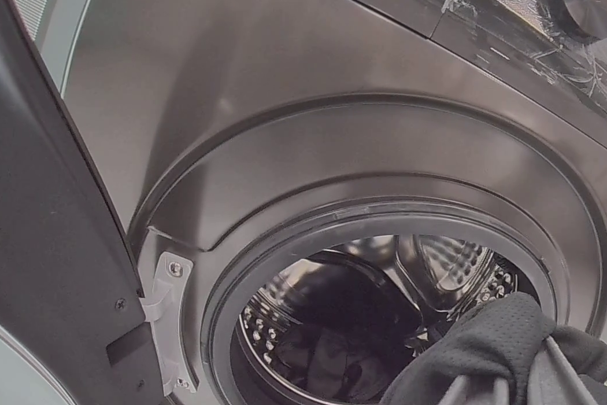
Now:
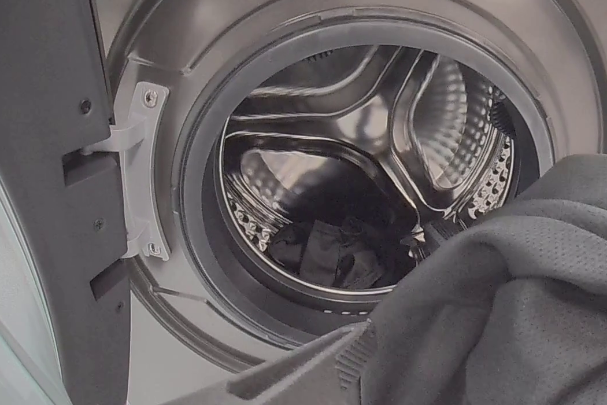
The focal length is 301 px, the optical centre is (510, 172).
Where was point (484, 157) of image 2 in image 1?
[485, 266]
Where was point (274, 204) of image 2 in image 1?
[279, 301]
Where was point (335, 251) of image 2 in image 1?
[342, 359]
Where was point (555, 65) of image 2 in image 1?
[556, 223]
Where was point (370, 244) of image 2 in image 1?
[376, 351]
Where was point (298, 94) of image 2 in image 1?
hidden
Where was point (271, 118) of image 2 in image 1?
hidden
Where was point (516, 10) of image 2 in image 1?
[519, 184]
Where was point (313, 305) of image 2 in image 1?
out of view
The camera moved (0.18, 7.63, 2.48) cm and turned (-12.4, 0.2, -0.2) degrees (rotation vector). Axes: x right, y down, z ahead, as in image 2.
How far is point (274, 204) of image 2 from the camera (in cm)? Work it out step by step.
In image 1: (279, 301)
Lens distortion: too large to triangulate
Estimated depth ≈ 42.7 cm
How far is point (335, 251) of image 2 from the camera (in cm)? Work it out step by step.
In image 1: (342, 359)
Lens distortion: too large to triangulate
Estimated depth ≈ 39.6 cm
